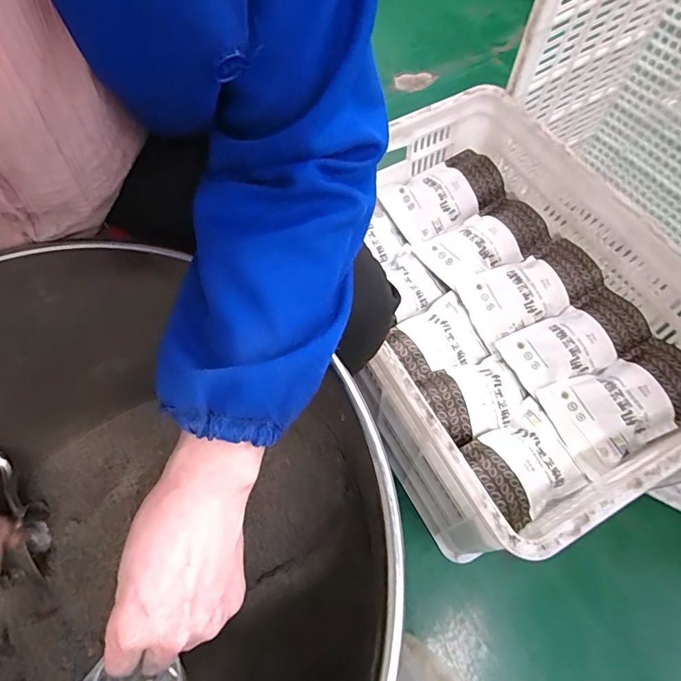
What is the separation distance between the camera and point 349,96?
295 mm

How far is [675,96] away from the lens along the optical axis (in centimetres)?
92.8

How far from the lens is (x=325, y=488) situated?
52.8 cm

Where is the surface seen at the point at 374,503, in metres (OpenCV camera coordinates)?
(0.033, 0.159, 0.455)

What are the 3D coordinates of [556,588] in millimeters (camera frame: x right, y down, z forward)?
(365, 418, 785)

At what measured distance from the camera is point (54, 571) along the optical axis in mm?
582

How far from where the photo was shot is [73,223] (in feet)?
1.285

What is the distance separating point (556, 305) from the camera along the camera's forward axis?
2.374 ft

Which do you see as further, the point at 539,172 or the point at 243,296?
the point at 539,172

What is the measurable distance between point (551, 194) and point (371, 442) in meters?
0.645

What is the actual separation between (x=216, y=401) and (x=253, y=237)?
0.363 feet

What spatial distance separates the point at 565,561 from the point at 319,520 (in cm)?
51.7

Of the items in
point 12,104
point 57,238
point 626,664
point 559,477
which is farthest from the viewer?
point 626,664

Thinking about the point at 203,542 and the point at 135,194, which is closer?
the point at 203,542

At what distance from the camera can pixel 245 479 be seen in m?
0.305

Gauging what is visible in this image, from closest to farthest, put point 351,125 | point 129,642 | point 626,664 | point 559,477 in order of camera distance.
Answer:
point 129,642 < point 351,125 < point 559,477 < point 626,664

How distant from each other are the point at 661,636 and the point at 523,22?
1.646 meters

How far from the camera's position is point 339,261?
326mm

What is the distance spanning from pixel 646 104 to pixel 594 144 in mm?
142

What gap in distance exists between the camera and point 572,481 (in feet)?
2.025

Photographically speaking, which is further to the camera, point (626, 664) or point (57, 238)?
point (626, 664)

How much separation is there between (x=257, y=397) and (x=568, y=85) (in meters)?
0.892

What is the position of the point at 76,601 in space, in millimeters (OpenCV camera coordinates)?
(-319, 315, 562)
